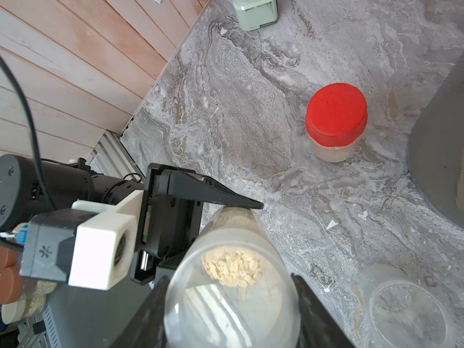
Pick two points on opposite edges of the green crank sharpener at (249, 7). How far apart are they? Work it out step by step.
Actual span: about 8.7 cm
Edges: (234, 9), (276, 4)
Span in the image = sqrt((276 - 234)^2 + (9 - 4)^2) = 42 px
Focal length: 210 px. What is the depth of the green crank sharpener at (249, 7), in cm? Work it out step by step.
Distance = focal length * actual span / span in the image = 210 * 8.7 / 42 = 43.5 cm
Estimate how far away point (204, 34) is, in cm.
55.0
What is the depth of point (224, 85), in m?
0.491
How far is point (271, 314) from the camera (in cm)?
7.8
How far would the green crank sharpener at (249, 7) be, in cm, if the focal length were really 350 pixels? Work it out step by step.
Distance = focal length * actual span / span in the image = 350 * 8.7 / 42 = 72.5 cm
